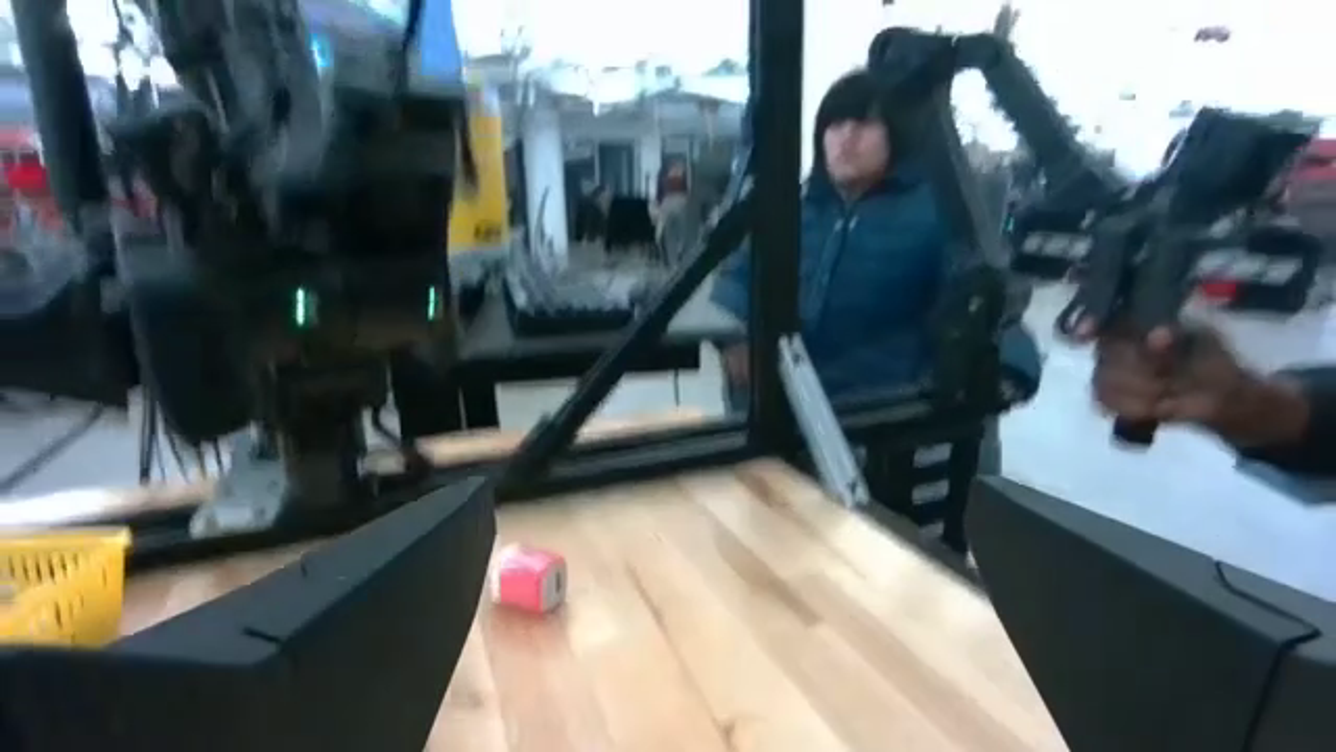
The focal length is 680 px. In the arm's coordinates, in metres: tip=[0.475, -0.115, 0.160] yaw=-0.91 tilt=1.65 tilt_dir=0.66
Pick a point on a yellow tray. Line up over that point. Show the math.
Yellow tray: pixel (63, 565)
Spot straight below the gripper: below the image
Offset right in the image ~ -0.349 m
Offset up in the image ~ 0.226 m
Image right, in the arm's axes = (cos(yaw), sin(yaw)) = (cos(-0.91), sin(-0.91)) = (0.614, -0.790)
Image up, in the arm's axes = (-sin(yaw), cos(yaw)) = (0.790, 0.614)
Move = offset right * image right + offset up * image up = -0.349 * (0.614, -0.790) + 0.226 * (0.790, 0.614) = (-0.036, 0.414) m
Target = tip + move = (0.475, -0.115) + (-0.036, 0.414) = (0.439, 0.299) m
Length of the move = sqrt((-0.036)**2 + 0.414**2) = 0.416 m
Lined up already (within 0.02 m)? 0.416 >= 0.02, so no
